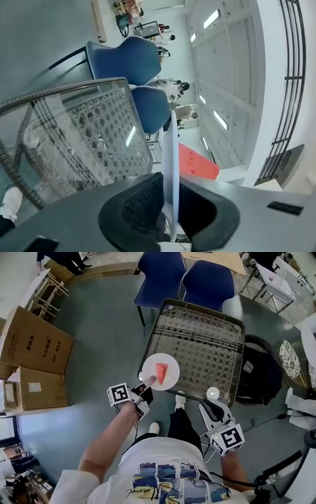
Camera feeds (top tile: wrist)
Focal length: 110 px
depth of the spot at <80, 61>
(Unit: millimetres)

I'd say 946 millimetres.

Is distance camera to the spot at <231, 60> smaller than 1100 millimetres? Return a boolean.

false

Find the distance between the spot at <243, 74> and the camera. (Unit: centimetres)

206.6 centimetres, roughly.

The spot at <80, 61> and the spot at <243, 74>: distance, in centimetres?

It's about 305.7 centimetres.

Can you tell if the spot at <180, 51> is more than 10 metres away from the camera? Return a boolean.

false

